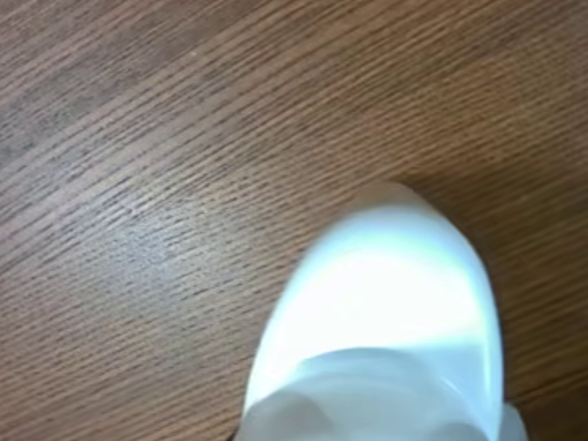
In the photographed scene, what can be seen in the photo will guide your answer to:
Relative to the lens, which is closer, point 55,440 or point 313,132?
point 313,132

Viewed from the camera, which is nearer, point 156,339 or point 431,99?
point 431,99

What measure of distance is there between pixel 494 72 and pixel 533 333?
0.254 feet

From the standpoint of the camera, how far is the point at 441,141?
0.487ft

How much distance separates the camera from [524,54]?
14.2cm

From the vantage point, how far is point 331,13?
0.494 feet

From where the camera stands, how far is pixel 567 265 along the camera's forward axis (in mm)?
145

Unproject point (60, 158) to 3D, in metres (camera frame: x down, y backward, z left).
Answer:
(-0.018, -0.170, 0.070)

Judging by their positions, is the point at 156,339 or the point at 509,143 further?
the point at 156,339

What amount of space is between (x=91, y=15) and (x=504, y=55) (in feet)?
0.390

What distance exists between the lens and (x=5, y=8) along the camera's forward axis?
16.8 centimetres

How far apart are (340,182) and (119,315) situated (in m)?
0.082

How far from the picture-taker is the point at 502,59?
0.143m

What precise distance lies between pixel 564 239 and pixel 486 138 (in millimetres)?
37

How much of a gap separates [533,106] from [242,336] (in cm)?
11.0

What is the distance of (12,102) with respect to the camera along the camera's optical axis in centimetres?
17.1

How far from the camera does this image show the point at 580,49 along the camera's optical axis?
139 millimetres

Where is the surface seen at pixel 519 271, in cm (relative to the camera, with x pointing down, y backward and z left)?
(1.5, -14.8, -6.7)

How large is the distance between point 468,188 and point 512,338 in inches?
1.86

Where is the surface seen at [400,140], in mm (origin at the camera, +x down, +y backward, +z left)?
(-23, -150, -31)

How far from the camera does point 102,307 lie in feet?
0.568
